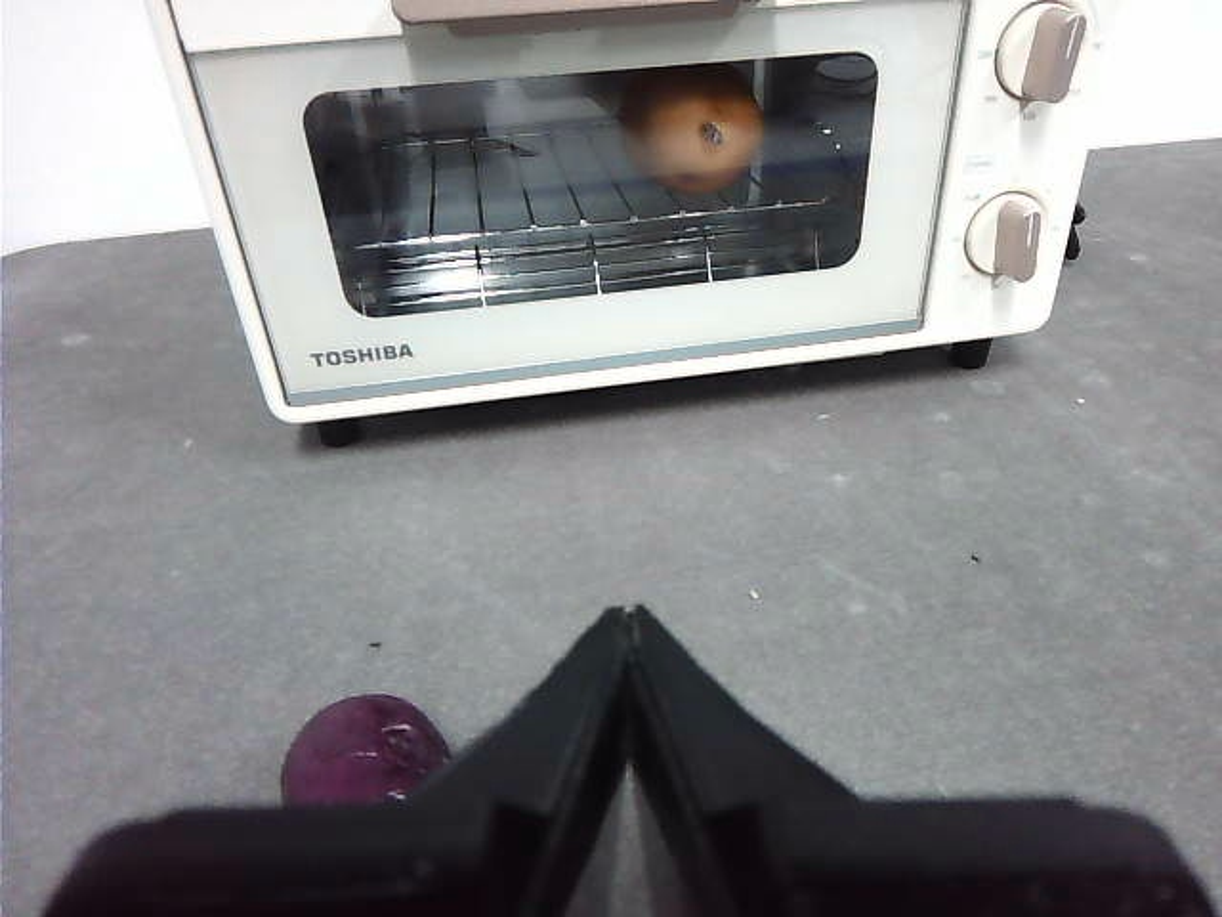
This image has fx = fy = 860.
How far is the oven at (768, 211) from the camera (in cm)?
35.6
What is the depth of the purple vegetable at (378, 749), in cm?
21.2
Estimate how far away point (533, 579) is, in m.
0.323
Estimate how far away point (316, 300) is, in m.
0.355
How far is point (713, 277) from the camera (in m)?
0.383
